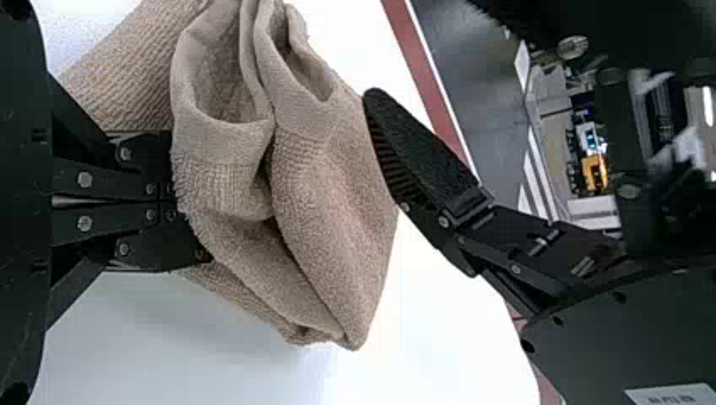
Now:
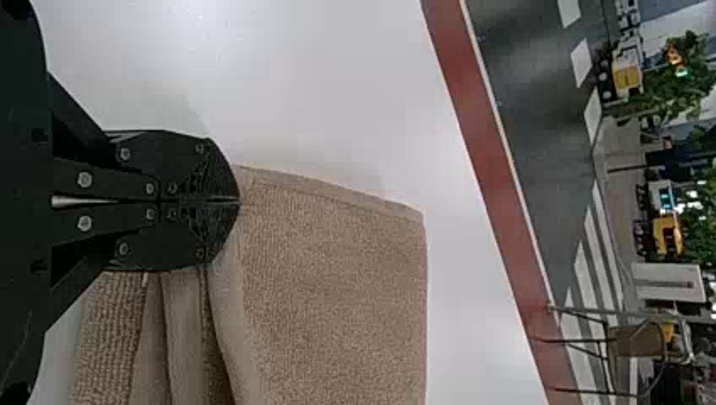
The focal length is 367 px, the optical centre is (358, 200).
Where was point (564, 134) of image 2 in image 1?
[498, 85]
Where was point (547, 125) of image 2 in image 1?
[481, 77]
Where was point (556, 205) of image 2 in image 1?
[496, 152]
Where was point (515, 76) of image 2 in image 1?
[446, 29]
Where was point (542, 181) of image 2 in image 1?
[482, 130]
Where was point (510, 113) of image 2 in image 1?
[445, 65]
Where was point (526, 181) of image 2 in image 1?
[466, 131]
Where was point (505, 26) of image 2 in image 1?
out of view
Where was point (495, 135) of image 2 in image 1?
[432, 87]
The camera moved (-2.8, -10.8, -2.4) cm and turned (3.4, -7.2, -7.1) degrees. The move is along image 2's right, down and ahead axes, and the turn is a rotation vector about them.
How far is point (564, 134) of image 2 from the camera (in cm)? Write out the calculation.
Same point in image 1: (498, 85)
Lens distortion: small
Corrected for the turn = (498, 85) rotated by (-3.4, 7.2, 7.1) degrees = (564, 124)
Shift in y = 124 − 134 = -10 px
Pixels from centre = 124 − 200 = -76 px
Depth = (focal length × move down − pixels from centre × move ahead) / shift = (367 × (-10.8) − (-76) × (-2.4)) / (-10) = (-3963.6 − 182.4) / (-10) = -4146 / (-10) = 414.6 cm
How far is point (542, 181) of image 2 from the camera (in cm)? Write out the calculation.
Same point in image 1: (482, 130)
Lens distortion: small
Corrected for the turn = (482, 130) rotated by (-3.4, 7.2, 7.1) degrees = (541, 169)
Shift in y = 169 − 181 = -12 px
Pixels from centre = 169 − 200 = -31 px
Depth = (focal length × move down − pixels from centre × move ahead) / shift = (367 × (-10.8) − (-31) × (-2.4)) / (-12) = (-3963.6 − 74.4) / (-12) = -4038 / (-12) = 336.5 cm
